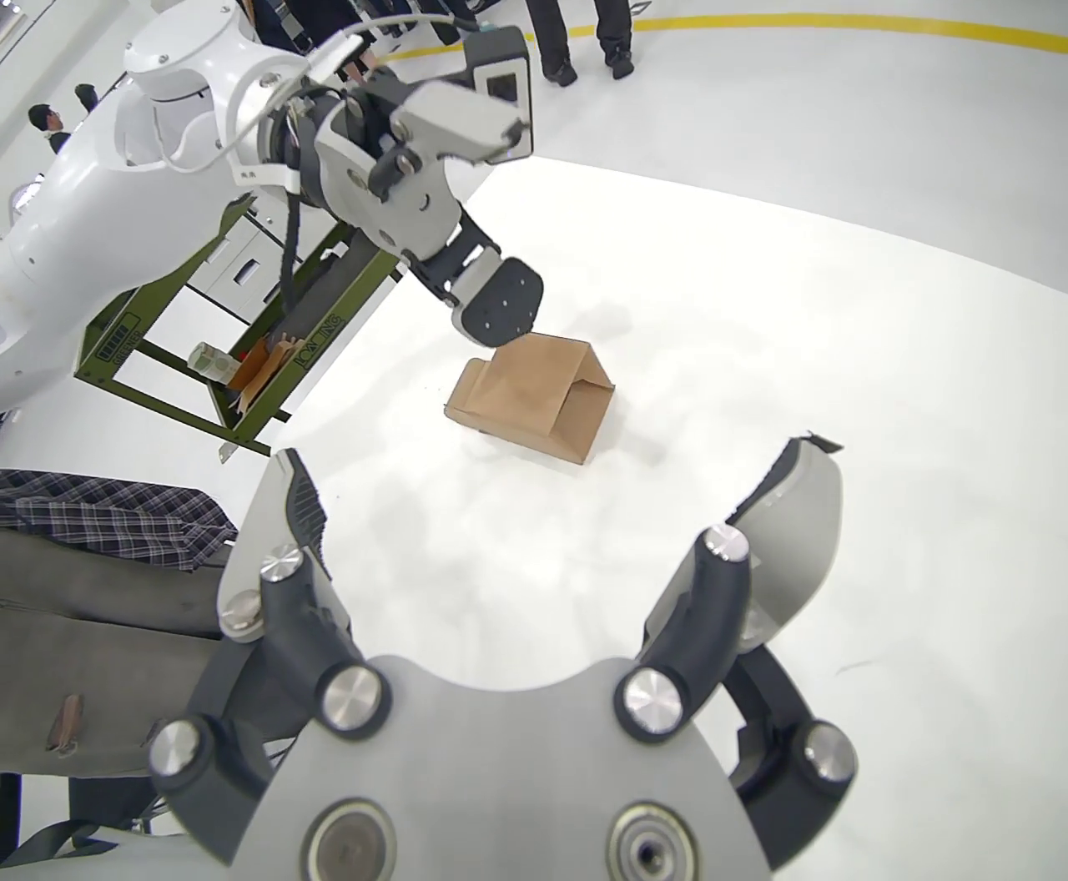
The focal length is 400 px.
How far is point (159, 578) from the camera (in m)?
0.528
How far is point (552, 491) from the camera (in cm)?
36.5
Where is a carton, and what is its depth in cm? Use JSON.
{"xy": [534, 392], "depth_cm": 31.2}
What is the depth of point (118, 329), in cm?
69.3
